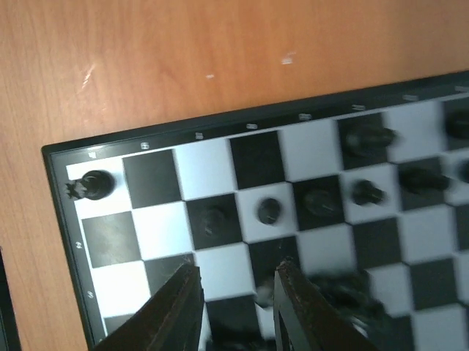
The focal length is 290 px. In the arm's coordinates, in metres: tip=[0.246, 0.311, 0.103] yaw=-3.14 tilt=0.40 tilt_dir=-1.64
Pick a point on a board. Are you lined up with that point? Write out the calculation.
Board: pixel (229, 161)
Where the gripper would land: (234, 224)
Error right in the picture ≈ -0.004 m
Error up in the picture ≈ 0.038 m
Picture right, in the arm's axes = (cos(yaw), sin(yaw)) = (cos(-3.14), sin(-3.14)) = (-1.000, -0.002)
Picture up, in the arm's axes = (-sin(yaw), cos(yaw)) = (0.002, -1.000)
Move = error right * picture right + error up * picture up = -0.004 * (-1.000, -0.002) + 0.038 * (0.002, -1.000) = (0.004, -0.038) m
Target = tip + move = (0.246, 0.311) + (0.004, -0.038) = (0.250, 0.273) m
Length of the move = sqrt(0.004^2 + (-0.038)^2) = 0.038 m
Lined up (within 0.02 m)? 0.038 >= 0.02, so no
